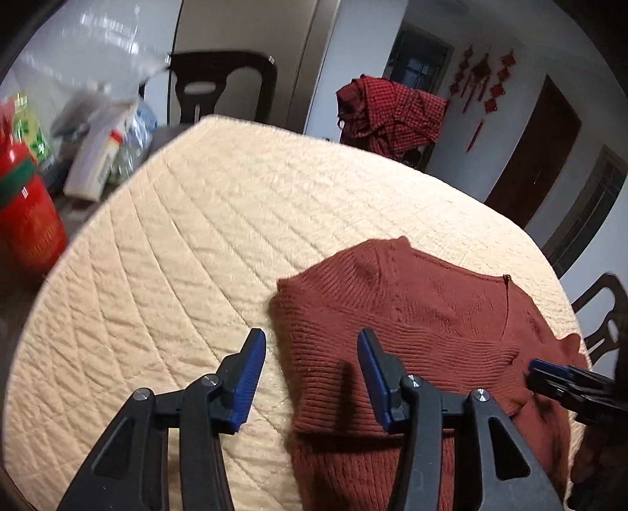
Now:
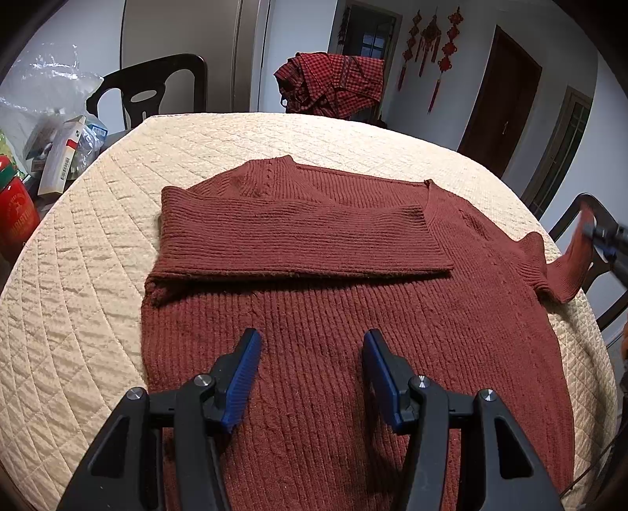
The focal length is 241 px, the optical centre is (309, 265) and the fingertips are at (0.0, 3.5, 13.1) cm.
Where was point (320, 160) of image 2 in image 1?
[412, 232]
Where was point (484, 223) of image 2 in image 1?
[541, 325]
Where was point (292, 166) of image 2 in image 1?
[411, 253]
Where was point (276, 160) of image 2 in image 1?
[397, 244]
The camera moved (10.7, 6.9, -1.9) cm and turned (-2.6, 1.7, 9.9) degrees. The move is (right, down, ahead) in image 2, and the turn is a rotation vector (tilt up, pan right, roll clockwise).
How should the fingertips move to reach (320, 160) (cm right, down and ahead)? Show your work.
In image 1: (412, 232)
Lens distortion: too large to triangulate
Estimated depth ≈ 28.7 cm
Right of the camera ≈ 1.4 cm
Down from the camera ≈ -13.4 cm
From the fingertips = (right, down, depth) - fingertips = (1.4, -13.4, 28.7) - (0.0, 3.5, 13.1) = (1.4, -16.9, 15.6) cm
Between the fingers? no
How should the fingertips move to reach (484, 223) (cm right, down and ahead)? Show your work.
In image 1: (541, 325)
Lens distortion: too large to triangulate
Estimated depth ≈ 23.6 cm
Right of the camera ≈ 21.5 cm
Down from the camera ≈ -5.3 cm
From the fingertips = (right, down, depth) - fingertips = (21.5, -5.3, 23.6) - (0.0, 3.5, 13.1) = (21.5, -8.8, 10.5) cm
Between the fingers? no
